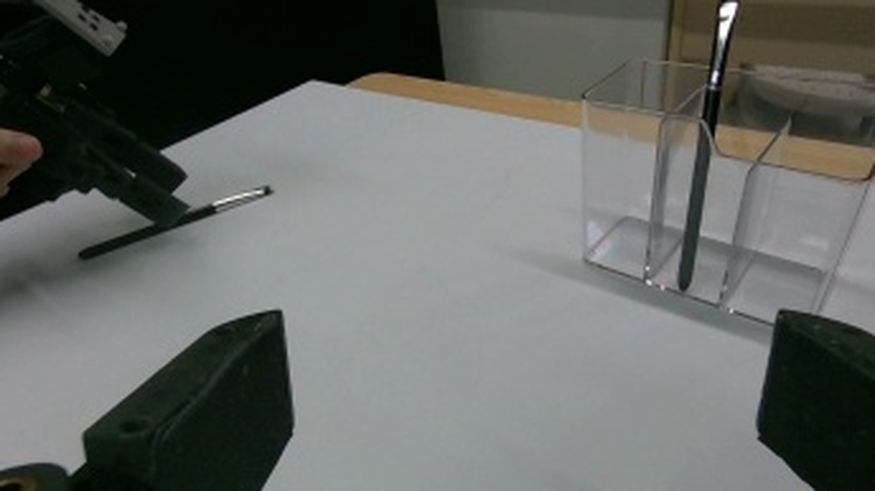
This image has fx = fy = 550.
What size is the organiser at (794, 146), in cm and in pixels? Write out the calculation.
Real span: about 12.4 cm
Opposite edges: (584, 155), (861, 210)
Span in the image = sqrt((861 - 584)^2 + (210 - 155)^2) = 282 px
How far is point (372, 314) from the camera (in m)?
0.32
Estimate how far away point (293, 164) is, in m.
0.49
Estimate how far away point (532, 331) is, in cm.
29.3
